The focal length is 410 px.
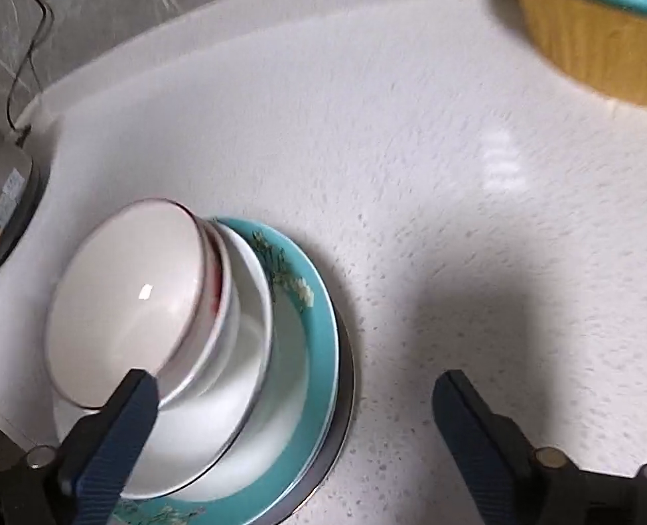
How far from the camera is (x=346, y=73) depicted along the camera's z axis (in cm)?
39.3

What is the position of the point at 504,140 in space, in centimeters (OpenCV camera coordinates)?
(14.2, -9.4, 28.4)

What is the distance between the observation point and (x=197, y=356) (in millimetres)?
175

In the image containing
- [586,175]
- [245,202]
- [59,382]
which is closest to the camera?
[59,382]

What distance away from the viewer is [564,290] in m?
0.218

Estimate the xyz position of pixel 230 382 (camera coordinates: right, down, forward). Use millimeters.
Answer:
(-45, 60, 192)

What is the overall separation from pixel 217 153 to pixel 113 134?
0.267m

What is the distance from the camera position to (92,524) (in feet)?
0.214

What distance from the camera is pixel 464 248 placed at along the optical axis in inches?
10.11

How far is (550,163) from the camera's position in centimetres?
26.0

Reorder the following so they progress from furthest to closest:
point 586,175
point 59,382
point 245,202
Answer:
point 245,202 > point 586,175 > point 59,382

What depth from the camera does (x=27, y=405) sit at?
33.9 cm

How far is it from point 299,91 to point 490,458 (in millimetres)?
406

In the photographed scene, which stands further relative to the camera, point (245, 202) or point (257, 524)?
point (245, 202)

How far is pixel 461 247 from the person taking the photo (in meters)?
0.258

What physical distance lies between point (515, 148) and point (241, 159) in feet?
0.832

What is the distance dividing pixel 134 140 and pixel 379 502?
52.8 centimetres

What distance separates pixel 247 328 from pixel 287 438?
0.207ft

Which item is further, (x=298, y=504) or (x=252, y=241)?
(x=252, y=241)

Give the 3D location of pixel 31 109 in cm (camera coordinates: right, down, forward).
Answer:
(-64.5, -34.5, 68.8)

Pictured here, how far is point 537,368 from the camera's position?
20.4cm

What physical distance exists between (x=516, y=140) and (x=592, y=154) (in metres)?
0.063

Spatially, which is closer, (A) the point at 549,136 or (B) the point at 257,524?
(B) the point at 257,524
